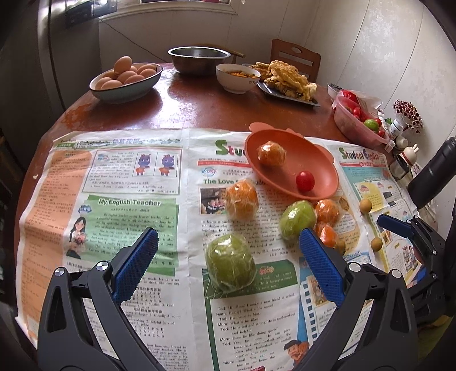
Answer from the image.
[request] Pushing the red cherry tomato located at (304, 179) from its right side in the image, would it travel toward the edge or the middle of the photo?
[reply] the middle
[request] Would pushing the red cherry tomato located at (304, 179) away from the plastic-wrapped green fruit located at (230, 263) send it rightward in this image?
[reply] yes
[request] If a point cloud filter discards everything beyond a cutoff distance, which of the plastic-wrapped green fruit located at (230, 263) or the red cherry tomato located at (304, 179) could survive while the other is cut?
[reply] the plastic-wrapped green fruit
